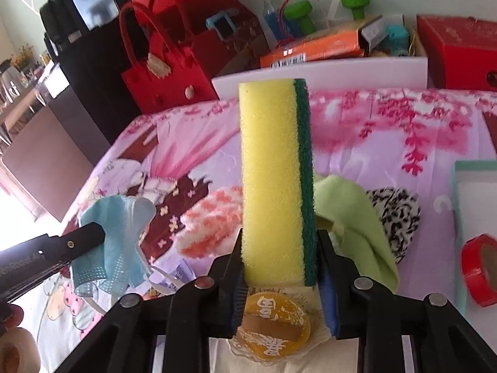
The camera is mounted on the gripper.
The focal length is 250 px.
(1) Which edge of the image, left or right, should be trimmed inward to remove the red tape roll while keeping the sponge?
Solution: Right.
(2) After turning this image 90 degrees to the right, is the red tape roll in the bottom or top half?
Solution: Bottom.
